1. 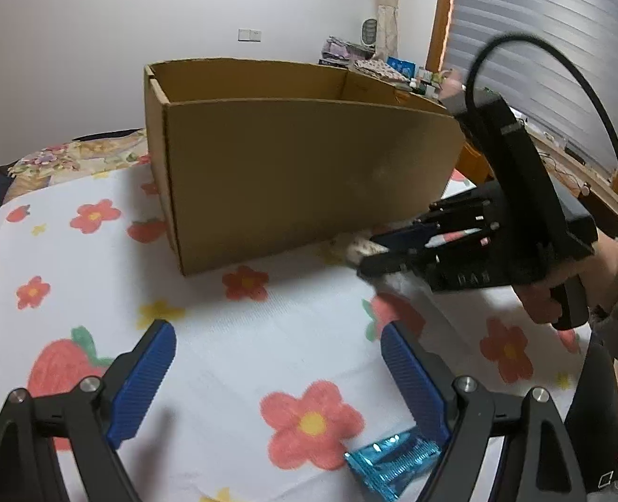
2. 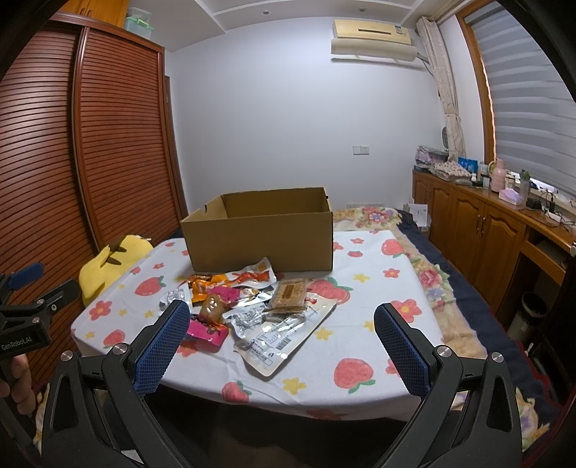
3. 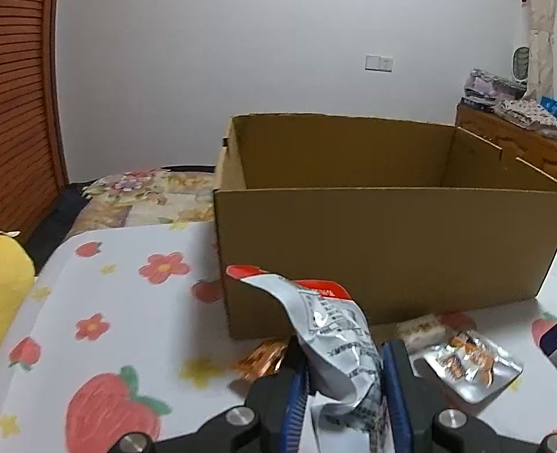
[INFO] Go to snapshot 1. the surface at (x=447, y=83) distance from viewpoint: 4.5 feet
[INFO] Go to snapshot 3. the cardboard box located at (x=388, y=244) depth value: 0.8 feet
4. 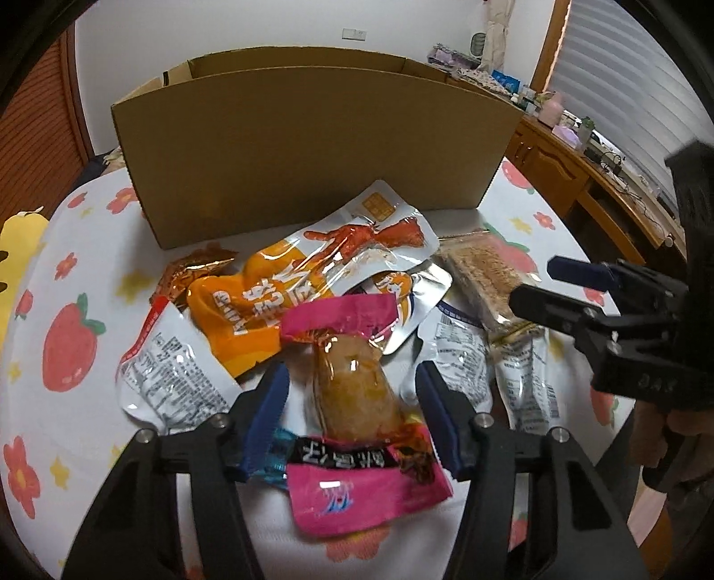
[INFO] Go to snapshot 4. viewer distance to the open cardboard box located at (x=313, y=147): 0.4 feet
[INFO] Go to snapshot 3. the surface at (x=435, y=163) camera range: 1.5 feet
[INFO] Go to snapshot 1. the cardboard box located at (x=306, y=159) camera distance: 0.6 feet
